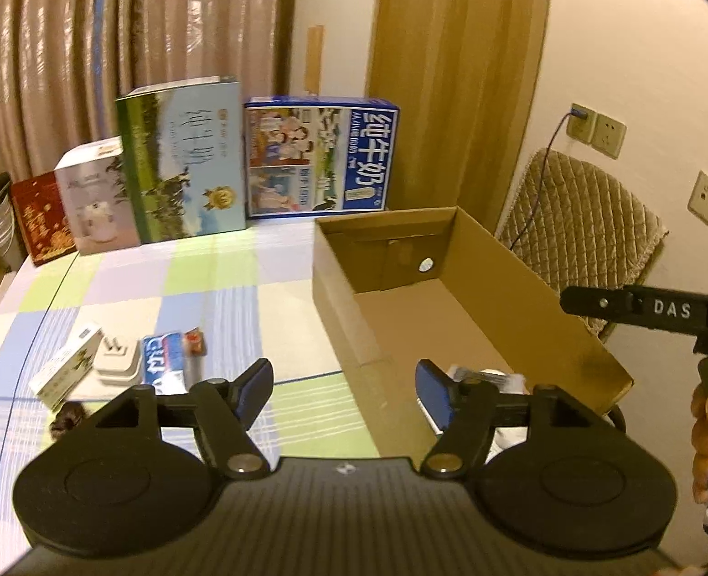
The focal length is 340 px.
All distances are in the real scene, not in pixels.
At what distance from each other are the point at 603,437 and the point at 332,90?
35.97 inches

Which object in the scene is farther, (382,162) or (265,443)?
(382,162)

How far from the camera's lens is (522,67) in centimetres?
66.9

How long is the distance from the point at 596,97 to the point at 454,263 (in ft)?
1.967

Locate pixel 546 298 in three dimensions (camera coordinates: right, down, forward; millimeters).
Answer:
(211, 12, 331)

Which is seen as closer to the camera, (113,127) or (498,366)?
(498,366)

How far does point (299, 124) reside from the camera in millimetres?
528

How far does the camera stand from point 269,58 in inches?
43.68

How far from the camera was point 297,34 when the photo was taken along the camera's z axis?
996 mm

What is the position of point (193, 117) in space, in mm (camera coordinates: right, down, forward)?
(-240, -256, 425)

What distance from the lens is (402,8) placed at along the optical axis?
0.506 metres

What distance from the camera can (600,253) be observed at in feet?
1.987

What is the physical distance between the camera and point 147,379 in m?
0.299

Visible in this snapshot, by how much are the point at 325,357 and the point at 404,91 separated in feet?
1.858

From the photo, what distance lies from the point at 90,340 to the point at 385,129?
0.574 meters

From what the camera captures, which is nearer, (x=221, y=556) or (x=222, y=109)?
(x=221, y=556)

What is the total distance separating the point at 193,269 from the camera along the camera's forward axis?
492mm

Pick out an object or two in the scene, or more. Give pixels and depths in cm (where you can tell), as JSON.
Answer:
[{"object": "blue-red tube package", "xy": [172, 358], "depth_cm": 31.7}, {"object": "white box", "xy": [99, 199], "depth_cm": 43.4}, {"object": "red box", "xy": [42, 216]}, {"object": "open brown cardboard box", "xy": [514, 285], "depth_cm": 38.0}, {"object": "white-green small box", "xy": [66, 365], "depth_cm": 28.1}, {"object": "dark hair tie", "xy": [66, 417]}]
